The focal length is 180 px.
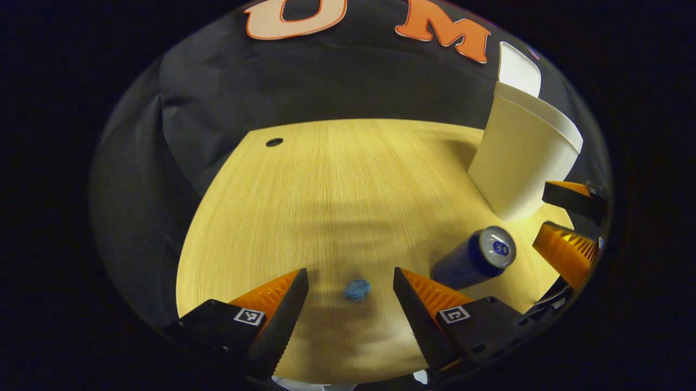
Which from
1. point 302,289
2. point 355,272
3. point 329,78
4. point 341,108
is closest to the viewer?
point 302,289

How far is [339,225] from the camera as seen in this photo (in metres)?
0.229

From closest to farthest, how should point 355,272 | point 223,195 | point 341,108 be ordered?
point 355,272 → point 223,195 → point 341,108

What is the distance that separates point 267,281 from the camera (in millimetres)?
172

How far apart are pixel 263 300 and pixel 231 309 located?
0.027 meters

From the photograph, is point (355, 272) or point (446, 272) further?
point (355, 272)

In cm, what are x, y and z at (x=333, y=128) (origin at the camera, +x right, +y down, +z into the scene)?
(-3.6, -20.8, 42.1)

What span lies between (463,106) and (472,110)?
0.206 ft

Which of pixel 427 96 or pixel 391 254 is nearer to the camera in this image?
pixel 391 254

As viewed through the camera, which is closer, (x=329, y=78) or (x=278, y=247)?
(x=278, y=247)

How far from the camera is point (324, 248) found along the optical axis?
0.206 meters

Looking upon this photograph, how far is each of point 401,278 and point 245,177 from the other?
0.323 metres

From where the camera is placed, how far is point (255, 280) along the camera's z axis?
0.170 metres

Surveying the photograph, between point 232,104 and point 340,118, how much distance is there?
0.313m

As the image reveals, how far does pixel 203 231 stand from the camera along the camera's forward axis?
0.687 feet

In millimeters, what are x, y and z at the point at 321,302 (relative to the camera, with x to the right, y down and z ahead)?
(-28, 129, 159)

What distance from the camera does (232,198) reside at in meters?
0.260

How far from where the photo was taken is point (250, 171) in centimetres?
30.7

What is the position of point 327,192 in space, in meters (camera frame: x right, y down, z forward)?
(-0.031, -0.012, 0.270)

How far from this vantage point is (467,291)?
0.509 ft

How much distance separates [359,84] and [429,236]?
42.7cm

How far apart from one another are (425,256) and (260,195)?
0.271 m

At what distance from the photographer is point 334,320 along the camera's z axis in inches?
5.66
